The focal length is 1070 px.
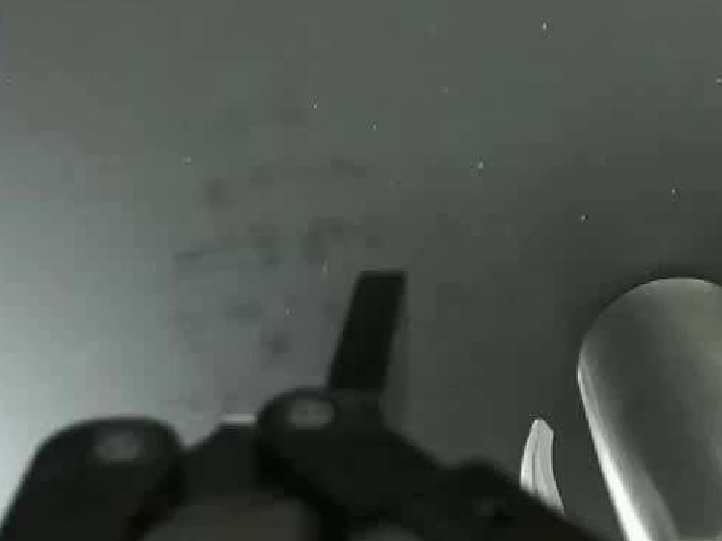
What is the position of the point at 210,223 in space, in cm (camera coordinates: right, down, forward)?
(-7.1, -2.3, 52.6)

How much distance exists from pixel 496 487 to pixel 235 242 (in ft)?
1.446

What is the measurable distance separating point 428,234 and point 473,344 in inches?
2.47

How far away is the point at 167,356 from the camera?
554 mm

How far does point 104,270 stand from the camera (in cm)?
54.0

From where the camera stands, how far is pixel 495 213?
20.18 inches

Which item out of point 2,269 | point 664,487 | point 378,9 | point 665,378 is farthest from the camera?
point 2,269

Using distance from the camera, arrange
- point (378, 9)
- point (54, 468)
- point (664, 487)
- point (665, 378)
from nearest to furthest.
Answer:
1. point (54, 468)
2. point (664, 487)
3. point (665, 378)
4. point (378, 9)

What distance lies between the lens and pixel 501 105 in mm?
494

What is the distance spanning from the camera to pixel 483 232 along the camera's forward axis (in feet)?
1.695

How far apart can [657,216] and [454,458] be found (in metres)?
0.165

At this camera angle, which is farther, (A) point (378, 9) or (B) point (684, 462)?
(A) point (378, 9)

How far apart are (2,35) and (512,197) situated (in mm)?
244

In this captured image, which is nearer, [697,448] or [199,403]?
[697,448]

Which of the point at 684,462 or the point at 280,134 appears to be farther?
the point at 280,134

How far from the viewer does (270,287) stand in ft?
1.758

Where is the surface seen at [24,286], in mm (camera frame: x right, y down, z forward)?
(-161, 7, 546)

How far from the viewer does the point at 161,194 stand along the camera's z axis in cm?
52.3

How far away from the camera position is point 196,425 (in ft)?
1.858

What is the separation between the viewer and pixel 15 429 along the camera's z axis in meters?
0.575

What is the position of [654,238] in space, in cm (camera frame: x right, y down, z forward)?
(14.3, -1.5, 51.0)

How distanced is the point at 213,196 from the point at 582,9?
195 millimetres
